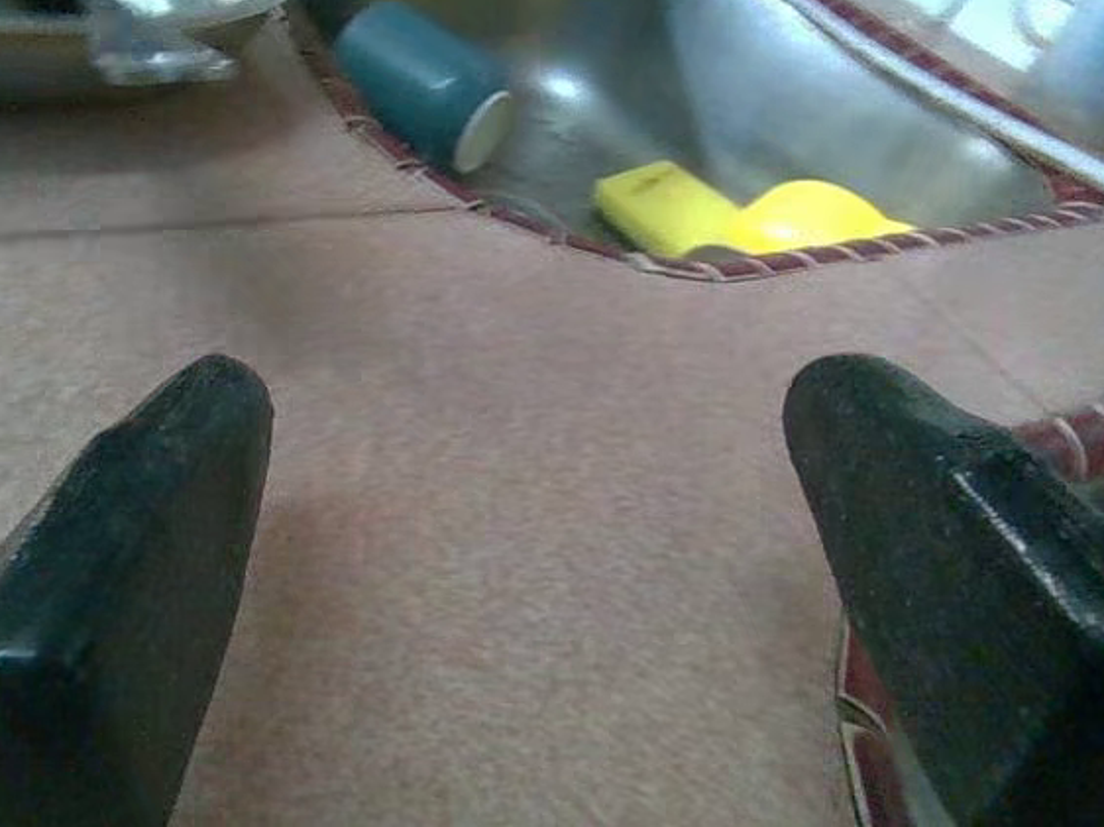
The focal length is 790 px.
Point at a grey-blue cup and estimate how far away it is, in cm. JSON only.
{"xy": [431, 85], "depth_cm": 43.4}
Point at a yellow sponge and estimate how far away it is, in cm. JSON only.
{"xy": [659, 203], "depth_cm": 46.7}
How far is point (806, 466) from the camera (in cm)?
9.6
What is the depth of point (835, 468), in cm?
8.9
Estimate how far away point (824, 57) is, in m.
0.421
